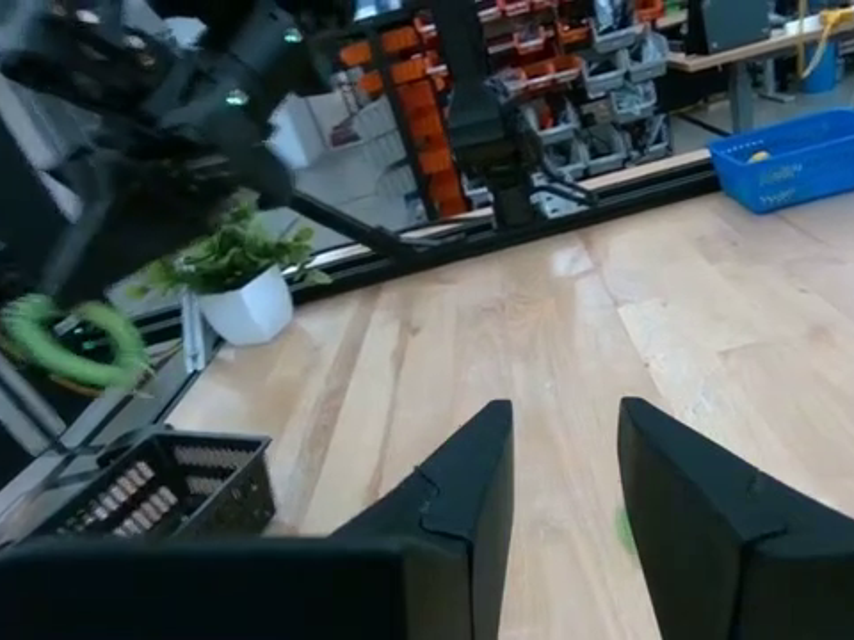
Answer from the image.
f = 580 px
<question>Sideways distance, fingertips to the black basket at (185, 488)? Answer in a sentence.</question>
<answer>The off-center distance of the black basket from the gripper centerline is 0.231 metres left.</answer>
<question>Distance the end effector must still advance to come level with the black basket? Answer in a sentence.</question>
<answer>Counting only the direction the gripper points, the black basket is ahead of the jaw tips by 0.231 metres.</answer>
<question>How far is the black basket from the tool's pointing line, up or down, in the wrist camera image? Answer in a sentence.</question>
<answer>In the wrist view, the vertical jog that puts the tool tip in line with the black basket is 0.188 metres down.</answer>
